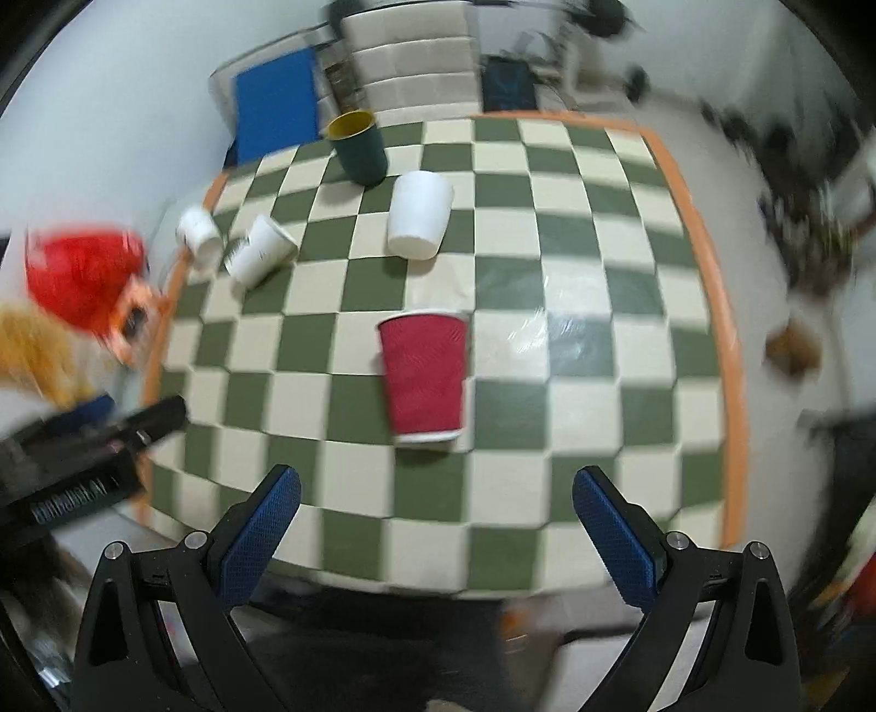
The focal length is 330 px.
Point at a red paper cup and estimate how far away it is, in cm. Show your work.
Position in the image: (424, 344)
Endpoints: (420, 310), (436, 441)
Size in the image = √((436 - 420)² + (441 - 310)²) = 132 px
Real size ≈ 11.1 cm
Depth = focal length × real size / size in the image = 330 × 11.1 / 132 = 27.8 cm
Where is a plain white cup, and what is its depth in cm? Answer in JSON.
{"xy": [421, 194], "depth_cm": 32.5}
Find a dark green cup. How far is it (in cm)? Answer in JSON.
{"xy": [354, 135], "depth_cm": 31.2}
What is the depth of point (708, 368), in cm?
28.3
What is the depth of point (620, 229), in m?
0.33
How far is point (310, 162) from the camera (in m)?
0.43
